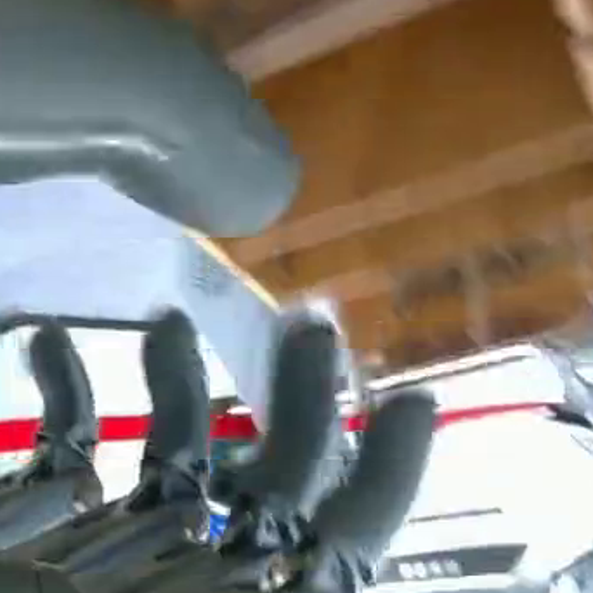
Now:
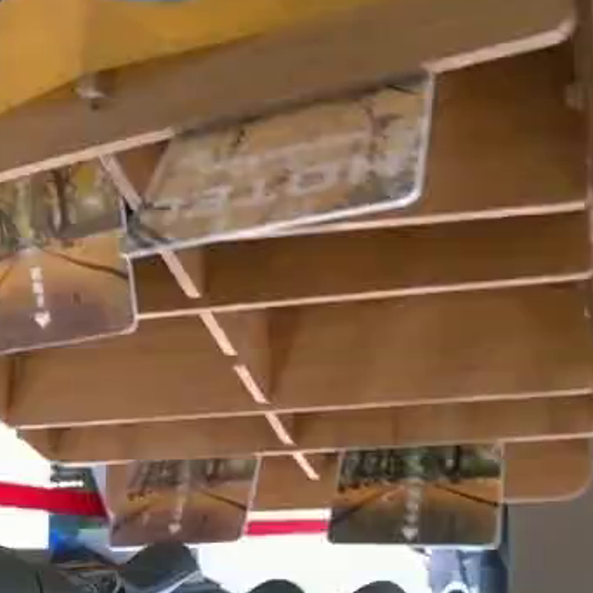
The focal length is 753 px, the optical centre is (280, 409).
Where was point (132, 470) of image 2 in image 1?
[410, 283]
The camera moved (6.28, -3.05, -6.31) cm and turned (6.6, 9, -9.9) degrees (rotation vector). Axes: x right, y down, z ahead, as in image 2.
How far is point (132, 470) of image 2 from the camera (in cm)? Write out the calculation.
Same point in image 1: (410, 283)
Lens distortion: small
Without the rotation = (410, 283) rotated by (-6.6, -9, 9.9) degrees = (302, 385)
Disparity in x = 302 - 132 = 170 px
Pixels from centre = 302 - 280 = 22 px
Depth = (focal length × move right - pixels from centre × move ahead) / disparity = (753 × 6.28 - 22 × (-6.31)) / 170 = (4728.84 - (-138.82)) / 170 = 4867.66 / 170 = 28.6 cm
